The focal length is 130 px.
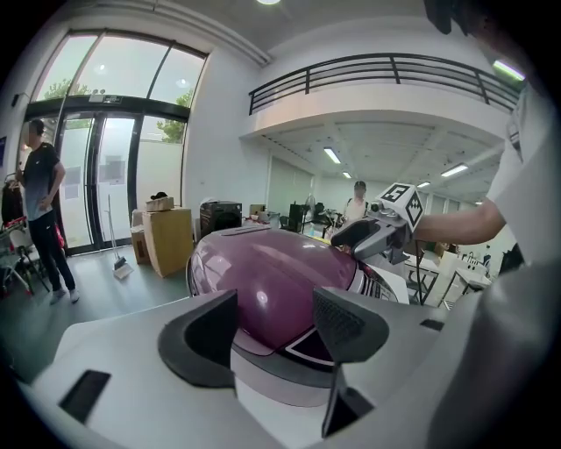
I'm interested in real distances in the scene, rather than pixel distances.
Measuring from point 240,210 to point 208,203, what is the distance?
1.942 feet

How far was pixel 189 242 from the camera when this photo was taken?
1.65 metres

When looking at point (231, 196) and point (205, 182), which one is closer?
point (205, 182)

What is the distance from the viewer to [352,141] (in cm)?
266.5

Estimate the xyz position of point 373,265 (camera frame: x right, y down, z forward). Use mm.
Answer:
(830, 344, 958)

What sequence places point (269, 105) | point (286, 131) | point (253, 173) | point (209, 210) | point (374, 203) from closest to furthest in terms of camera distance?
1. point (374, 203)
2. point (209, 210)
3. point (269, 105)
4. point (286, 131)
5. point (253, 173)

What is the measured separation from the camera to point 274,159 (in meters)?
4.00

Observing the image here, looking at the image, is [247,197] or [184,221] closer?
[184,221]

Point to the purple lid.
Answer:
(262, 280)

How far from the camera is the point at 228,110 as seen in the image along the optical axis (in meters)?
2.35

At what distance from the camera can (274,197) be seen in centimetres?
444.6

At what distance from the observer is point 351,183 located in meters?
5.03

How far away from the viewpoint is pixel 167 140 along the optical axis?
189.5 centimetres

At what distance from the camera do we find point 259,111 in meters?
2.29

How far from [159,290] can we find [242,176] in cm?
291.6

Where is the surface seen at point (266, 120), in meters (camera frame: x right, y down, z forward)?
(-0.190, -2.074, 2.223)

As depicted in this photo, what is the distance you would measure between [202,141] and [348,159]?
422.1cm

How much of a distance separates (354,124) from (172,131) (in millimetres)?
3570
